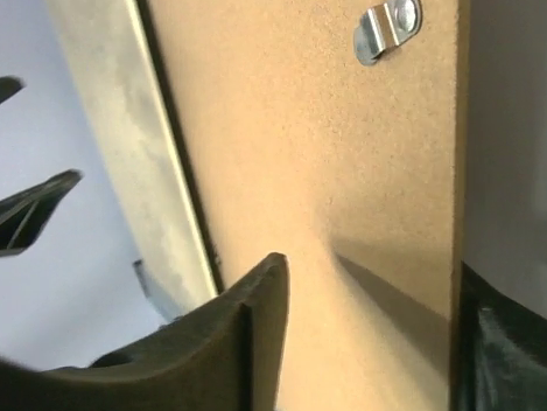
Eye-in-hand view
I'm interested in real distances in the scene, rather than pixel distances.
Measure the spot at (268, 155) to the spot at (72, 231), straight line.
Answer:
roughly 73.7 cm
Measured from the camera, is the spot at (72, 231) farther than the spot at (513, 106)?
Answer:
yes
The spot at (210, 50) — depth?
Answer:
roughly 23.4 cm
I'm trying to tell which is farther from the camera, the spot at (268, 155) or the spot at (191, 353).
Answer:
the spot at (268, 155)
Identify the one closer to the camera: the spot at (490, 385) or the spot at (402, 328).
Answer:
the spot at (490, 385)
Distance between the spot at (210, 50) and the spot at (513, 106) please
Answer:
roughly 14.5 cm
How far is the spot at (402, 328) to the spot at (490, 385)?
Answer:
roughly 5.0 cm
